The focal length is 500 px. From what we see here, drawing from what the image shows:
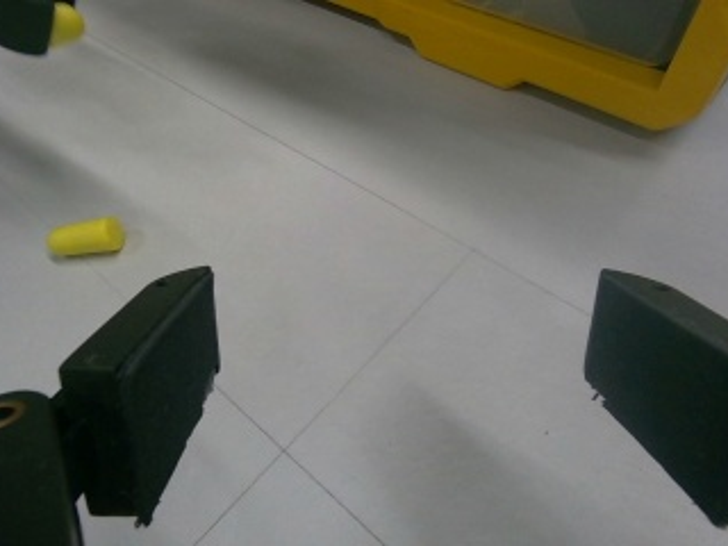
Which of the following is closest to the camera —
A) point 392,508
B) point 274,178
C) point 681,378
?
point 681,378

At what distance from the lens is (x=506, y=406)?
140 mm

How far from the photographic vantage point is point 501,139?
21.1cm

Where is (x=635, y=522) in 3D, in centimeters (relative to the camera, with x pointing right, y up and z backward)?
(6.7, -6.1, -12.1)

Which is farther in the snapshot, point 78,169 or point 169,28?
point 169,28

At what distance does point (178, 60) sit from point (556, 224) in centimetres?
20.9

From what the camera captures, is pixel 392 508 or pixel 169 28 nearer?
pixel 392 508

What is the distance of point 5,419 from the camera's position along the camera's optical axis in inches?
2.39

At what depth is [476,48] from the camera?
0.226 m

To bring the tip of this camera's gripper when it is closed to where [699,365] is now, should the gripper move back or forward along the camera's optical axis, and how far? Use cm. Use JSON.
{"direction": "back", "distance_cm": 4.2}

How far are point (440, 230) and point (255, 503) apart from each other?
0.108 metres

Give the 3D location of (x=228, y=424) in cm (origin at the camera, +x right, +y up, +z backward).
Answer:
(-3.8, -4.3, -13.9)

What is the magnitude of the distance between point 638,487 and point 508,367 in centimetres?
4.3

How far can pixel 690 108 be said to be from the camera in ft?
0.604

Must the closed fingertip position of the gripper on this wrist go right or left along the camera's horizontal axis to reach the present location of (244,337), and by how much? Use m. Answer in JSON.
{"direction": "left", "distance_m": 0.045}

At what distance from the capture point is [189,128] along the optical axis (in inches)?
8.77

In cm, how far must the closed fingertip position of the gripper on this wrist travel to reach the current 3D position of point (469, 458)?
5.1

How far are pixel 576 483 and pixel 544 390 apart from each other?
0.026 meters

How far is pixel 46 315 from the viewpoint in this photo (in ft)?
0.534

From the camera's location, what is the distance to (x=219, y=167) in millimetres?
205

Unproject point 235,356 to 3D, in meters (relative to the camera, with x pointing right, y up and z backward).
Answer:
(-0.040, -0.026, -0.152)

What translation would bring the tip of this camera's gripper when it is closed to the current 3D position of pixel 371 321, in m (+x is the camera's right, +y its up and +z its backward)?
(-0.005, -0.009, -0.045)

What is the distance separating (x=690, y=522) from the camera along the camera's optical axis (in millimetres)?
121

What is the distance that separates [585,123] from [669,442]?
17.4 cm

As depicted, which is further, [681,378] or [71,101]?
[71,101]

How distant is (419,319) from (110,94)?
19.6 centimetres

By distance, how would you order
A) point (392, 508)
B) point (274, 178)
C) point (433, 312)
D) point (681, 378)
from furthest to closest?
point (274, 178), point (433, 312), point (392, 508), point (681, 378)
